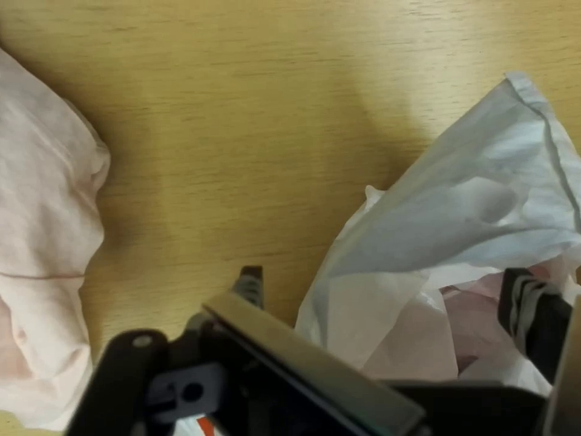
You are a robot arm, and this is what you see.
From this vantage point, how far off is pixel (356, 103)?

279 millimeters

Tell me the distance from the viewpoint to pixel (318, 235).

313 millimeters

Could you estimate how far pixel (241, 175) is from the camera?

288 millimeters

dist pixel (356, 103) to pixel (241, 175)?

86 millimeters

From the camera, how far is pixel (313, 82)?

271 millimeters

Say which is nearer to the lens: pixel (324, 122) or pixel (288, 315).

pixel (324, 122)

